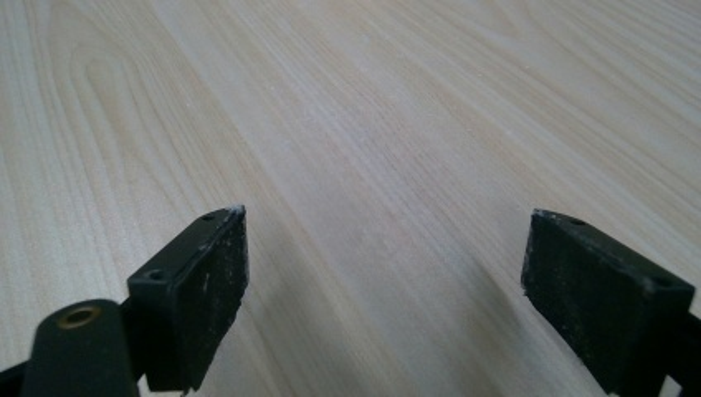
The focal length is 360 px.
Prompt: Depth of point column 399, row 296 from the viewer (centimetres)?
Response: 11.0

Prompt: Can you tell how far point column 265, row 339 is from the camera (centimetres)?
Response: 10.4

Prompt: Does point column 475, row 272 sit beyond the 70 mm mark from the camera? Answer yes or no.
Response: yes

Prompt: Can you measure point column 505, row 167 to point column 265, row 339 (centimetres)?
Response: 10.1

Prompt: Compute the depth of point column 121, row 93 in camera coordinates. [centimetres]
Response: 14.7

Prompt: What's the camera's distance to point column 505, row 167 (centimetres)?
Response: 13.2

